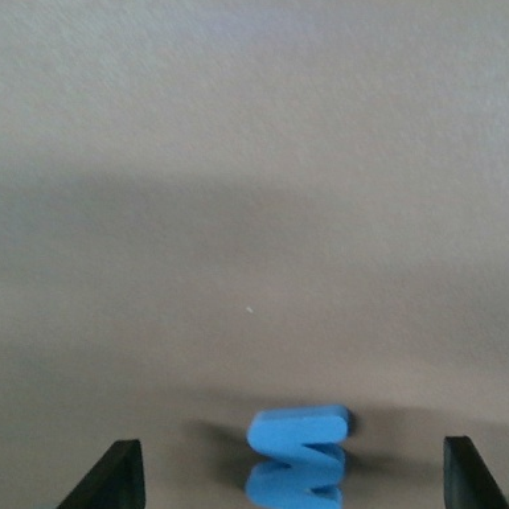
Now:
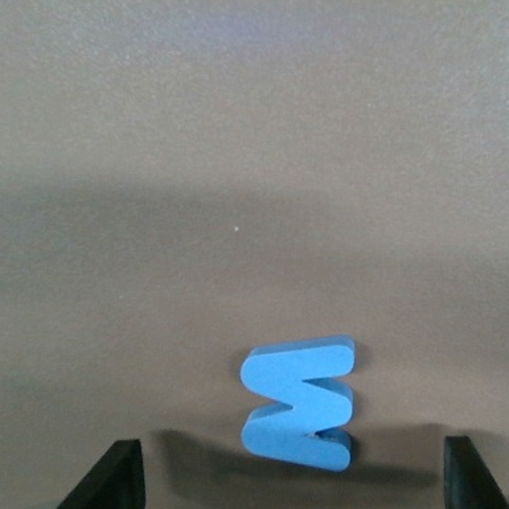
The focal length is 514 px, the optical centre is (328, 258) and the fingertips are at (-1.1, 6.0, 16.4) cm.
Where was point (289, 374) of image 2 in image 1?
[290, 437]
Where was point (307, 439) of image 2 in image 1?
[303, 493]
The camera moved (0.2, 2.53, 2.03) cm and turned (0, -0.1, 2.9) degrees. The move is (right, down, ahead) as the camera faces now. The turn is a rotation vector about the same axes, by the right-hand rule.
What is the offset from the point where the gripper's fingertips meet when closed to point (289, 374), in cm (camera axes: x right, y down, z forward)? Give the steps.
In image 1: (290, 437)
Lens distortion: small
Corrected for the turn = (290, 437) rotated by (0, 0.1, -2.9) degrees = (300, 439)
Disparity in y = 439 - 374 = 65 px
Pixels from centre = 439 - 258 = 181 px
Depth = (focal length * move down - pixels from centre * move ahead) / disparity = (514 * 2.53 - 181 * 2.03) / 65 = (1300.42 - 367.43) / 65 = 932.99 / 65 = 14.4 cm
Right of the camera = (x - centre x) * depth / focal length = (289 - 328) * 14.4 / 514 = -1.1 cm
Down from the camera = (y - centre y) * depth / focal length = (374 - 258) * 14.4 / 514 = 3.2 cm
From the fingertips = (right, down, depth) - fingertips = (-1.1, 3.2, 14.4) - (-1.1, 6.0, 16.4) = (0.0, -2.8, -2.0) cm
If I closed now, would that point be between the fingertips? no
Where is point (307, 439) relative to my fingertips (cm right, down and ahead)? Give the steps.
In image 1: (303, 493)
Lens distortion: small
Corrected for the turn = (303, 493) rotated by (0, 0.1, -2.9) degrees = (316, 494)
Disparity in y = 494 - 439 = 55 px
Pixels from centre = 494 - 258 = 236 px
Depth = (focal length * move down - pixels from centre * move ahead) / disparity = (514 * 2.53 - 236 * 2.03) / 55 = (1300.42 - 479.08) / 55 = 821.34 / 55 = 14.9 cm
Right of the camera = (x - centre x) * depth / focal length = (307 - 328) * 14.9 / 514 = -0.6 cm
Down from the camera = (y - centre y) * depth / focal length = (439 - 258) * 14.9 / 514 = 5.2 cm
From the fingertips = (right, down, depth) - fingertips = (-0.6, 5.2, 14.9) - (-1.1, 6.0, 16.4) = (0.5, -0.8, -1.5) cm
If I closed now, would that point be between the fingertips? yes
